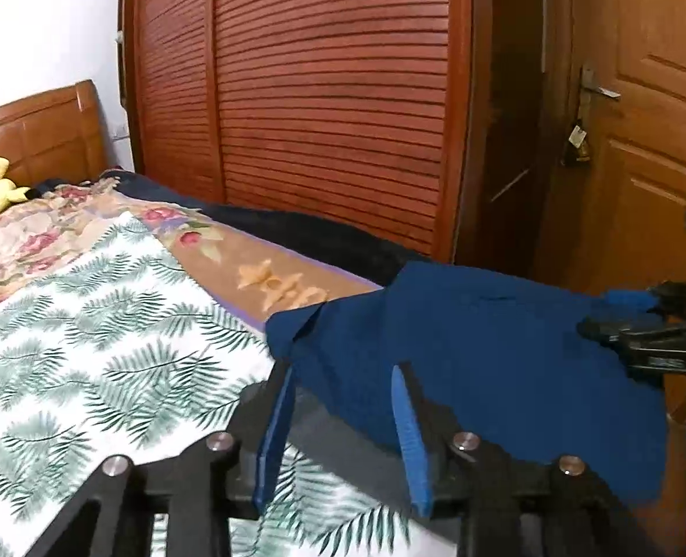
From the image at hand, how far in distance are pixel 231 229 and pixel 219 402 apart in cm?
37.8

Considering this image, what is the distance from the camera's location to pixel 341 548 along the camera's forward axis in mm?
241

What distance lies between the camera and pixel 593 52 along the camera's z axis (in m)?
0.636

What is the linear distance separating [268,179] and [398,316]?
0.633 metres

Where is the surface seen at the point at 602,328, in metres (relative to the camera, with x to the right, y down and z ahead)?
(0.192, 0.037, 0.212)

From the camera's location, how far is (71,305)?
1.773 feet

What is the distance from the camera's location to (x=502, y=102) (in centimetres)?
51.6

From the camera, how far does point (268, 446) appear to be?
0.082 m

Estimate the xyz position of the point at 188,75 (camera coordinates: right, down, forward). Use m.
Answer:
(-0.477, -0.625, 0.897)

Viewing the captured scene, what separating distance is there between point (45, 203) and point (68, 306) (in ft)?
2.889

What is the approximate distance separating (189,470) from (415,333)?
0.817ft

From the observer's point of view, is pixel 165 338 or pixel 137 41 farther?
pixel 137 41

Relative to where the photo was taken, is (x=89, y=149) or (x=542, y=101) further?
(x=89, y=149)

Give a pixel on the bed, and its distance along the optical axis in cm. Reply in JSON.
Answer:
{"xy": [59, 359], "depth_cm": 42.6}

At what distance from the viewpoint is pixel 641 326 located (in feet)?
0.618

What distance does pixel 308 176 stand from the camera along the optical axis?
2.465ft

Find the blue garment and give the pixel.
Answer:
[464, 359]

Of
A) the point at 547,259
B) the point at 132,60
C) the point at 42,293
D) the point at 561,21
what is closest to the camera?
the point at 42,293

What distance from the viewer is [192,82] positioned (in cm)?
89.4
